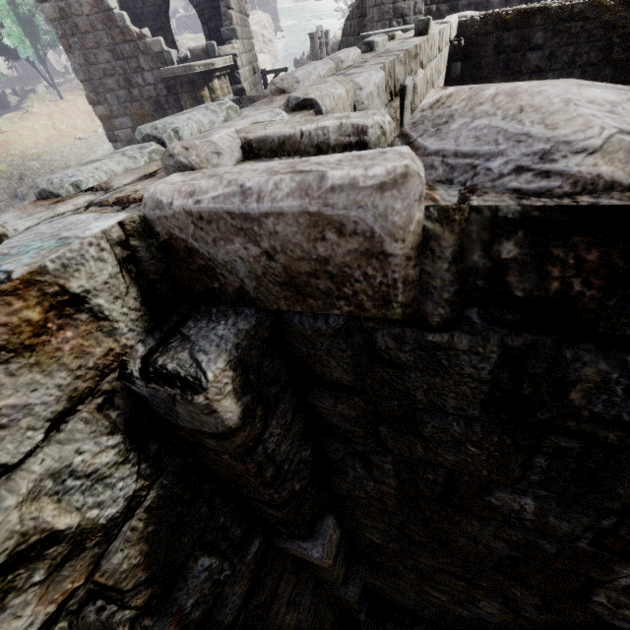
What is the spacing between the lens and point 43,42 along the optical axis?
37.4 meters

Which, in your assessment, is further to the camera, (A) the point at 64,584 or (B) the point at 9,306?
(A) the point at 64,584

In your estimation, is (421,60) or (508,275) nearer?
(508,275)

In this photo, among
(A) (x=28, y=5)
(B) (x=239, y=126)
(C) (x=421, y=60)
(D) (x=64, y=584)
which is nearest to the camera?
(D) (x=64, y=584)

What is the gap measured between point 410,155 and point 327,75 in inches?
111

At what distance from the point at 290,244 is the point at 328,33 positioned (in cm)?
5498

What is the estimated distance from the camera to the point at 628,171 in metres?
0.55

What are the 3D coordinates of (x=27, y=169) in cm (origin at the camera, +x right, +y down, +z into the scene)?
(-2886, -1456, 3158)

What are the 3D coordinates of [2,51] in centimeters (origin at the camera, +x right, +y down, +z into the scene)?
(-3736, -3148, 3766)

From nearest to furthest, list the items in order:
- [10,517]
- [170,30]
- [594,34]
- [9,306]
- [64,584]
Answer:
[9,306] < [10,517] < [64,584] < [594,34] < [170,30]

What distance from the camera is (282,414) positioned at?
1169mm

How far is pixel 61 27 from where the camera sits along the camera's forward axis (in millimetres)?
10750

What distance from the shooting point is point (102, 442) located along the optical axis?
2.77ft

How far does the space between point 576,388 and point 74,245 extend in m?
1.28

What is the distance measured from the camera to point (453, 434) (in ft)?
3.76

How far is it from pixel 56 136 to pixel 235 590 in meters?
52.6

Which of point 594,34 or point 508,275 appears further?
point 594,34

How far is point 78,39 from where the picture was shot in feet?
36.0

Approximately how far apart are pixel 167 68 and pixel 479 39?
30.9 ft

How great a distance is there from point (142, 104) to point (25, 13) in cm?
4359

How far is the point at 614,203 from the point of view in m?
0.53

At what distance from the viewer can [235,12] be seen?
1223cm

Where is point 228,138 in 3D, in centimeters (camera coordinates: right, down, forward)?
(-30, -62, 111)
